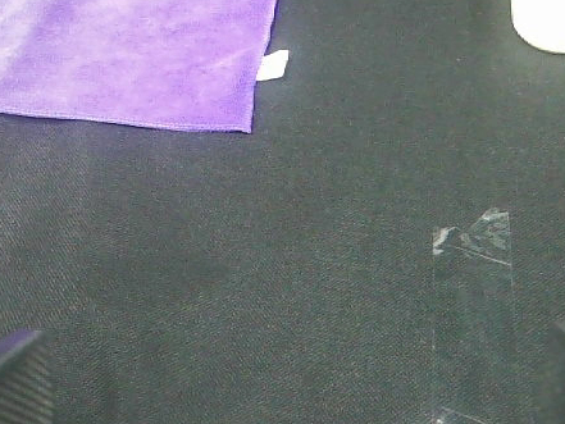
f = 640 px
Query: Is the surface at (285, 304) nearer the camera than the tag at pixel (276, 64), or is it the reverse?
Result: the surface at (285, 304)
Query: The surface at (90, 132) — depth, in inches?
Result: 17.1 inches
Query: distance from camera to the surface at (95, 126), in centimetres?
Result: 43.7 centimetres
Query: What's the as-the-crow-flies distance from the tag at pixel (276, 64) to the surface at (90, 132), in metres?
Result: 0.137 metres
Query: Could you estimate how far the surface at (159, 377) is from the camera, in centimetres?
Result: 33.4 centimetres
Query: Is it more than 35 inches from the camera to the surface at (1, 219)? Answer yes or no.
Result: no
